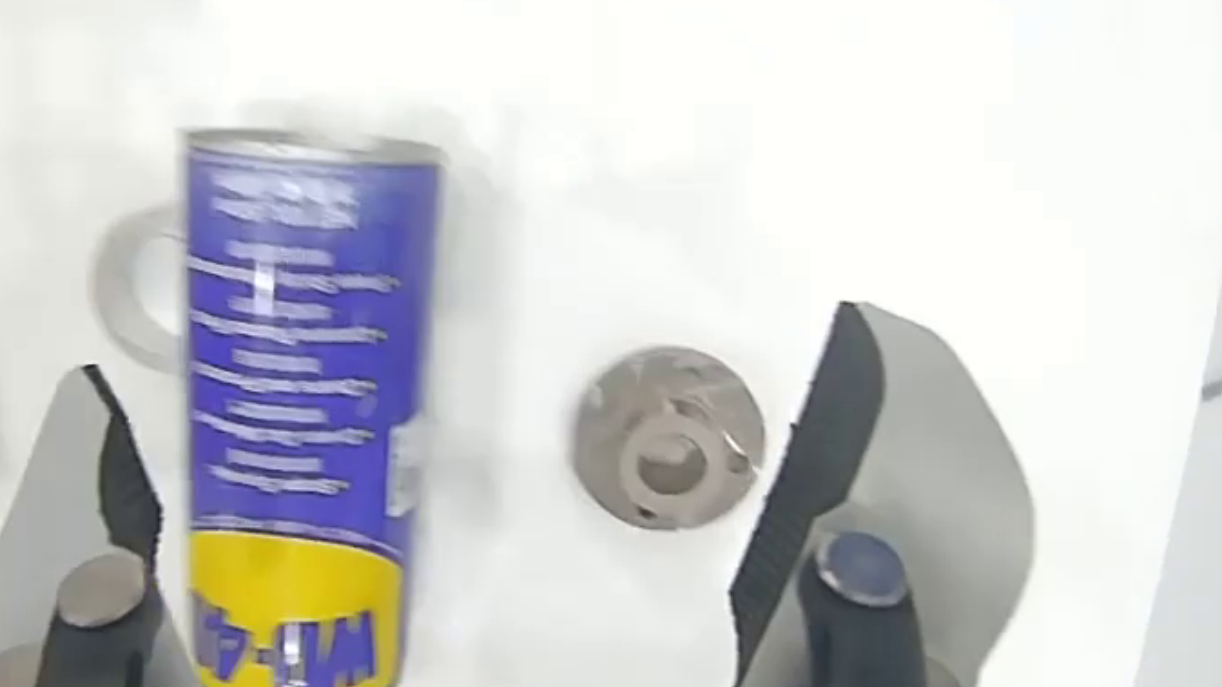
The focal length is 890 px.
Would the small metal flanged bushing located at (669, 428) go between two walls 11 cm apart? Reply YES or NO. YES
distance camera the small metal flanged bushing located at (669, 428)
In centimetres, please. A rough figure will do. About 25 cm.
